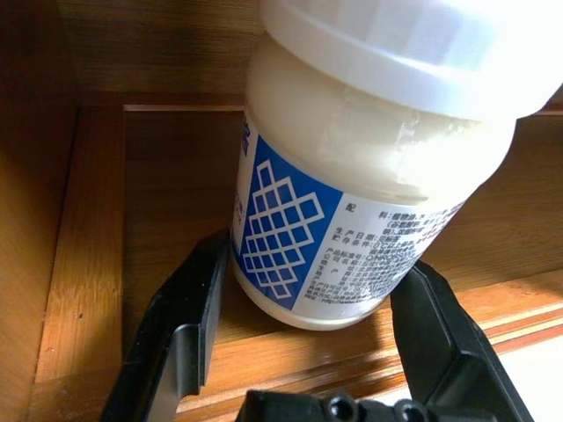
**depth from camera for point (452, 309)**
~0.083 m

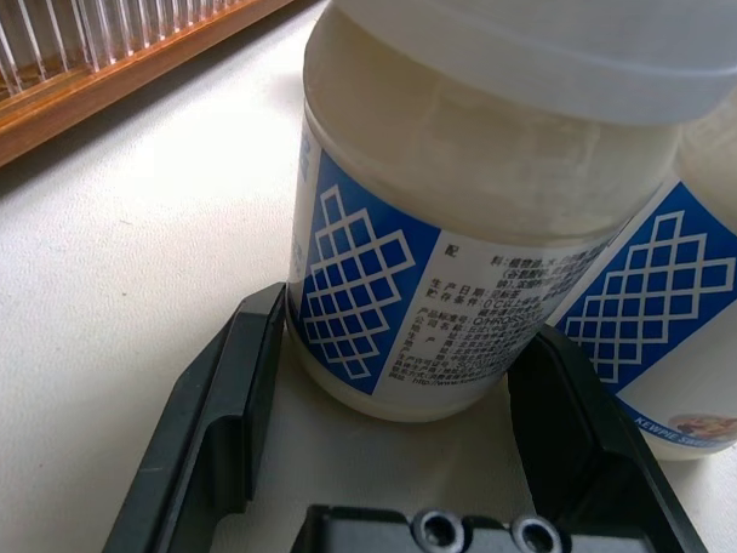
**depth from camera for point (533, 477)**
~0.087 m

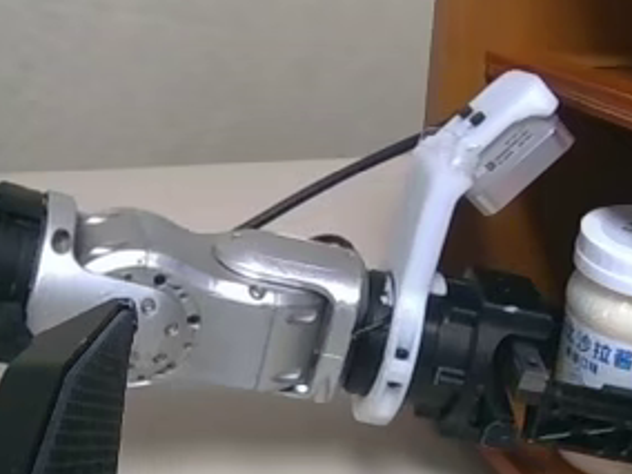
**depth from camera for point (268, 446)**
~0.360 m

